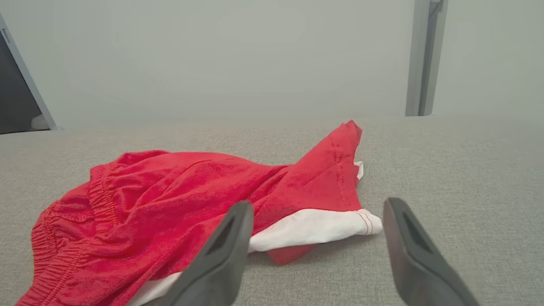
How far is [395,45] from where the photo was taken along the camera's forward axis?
0.714 metres

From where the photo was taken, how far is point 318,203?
0.253 metres

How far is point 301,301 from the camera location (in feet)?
0.720

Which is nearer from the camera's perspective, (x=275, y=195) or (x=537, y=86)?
(x=275, y=195)

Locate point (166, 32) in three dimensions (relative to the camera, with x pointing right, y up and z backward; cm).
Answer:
(-23.9, 27.4, -80.7)

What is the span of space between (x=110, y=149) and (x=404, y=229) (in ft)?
1.520

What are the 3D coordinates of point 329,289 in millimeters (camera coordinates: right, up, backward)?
(40, -98, -224)

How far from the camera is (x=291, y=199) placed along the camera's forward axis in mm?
245

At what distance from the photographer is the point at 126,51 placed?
848mm

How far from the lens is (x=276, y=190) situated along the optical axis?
253 millimetres

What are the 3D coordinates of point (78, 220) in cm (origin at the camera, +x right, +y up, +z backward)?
(-16.0, -5.7, -28.6)

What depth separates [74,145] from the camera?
509 millimetres

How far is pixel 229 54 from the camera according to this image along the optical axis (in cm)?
80.0

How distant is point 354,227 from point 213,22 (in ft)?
2.175

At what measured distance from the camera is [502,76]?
693 millimetres

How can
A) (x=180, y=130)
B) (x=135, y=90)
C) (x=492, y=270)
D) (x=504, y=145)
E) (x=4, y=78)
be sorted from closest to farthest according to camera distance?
(x=492, y=270)
(x=504, y=145)
(x=180, y=130)
(x=135, y=90)
(x=4, y=78)

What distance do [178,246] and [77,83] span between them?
33.36 inches

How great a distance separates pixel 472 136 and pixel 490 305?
265 millimetres

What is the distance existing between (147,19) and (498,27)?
76.8 cm

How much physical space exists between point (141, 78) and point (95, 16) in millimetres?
158

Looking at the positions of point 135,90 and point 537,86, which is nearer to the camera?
point 537,86

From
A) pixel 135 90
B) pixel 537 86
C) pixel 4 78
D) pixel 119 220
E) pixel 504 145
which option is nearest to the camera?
pixel 119 220

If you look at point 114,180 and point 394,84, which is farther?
point 394,84
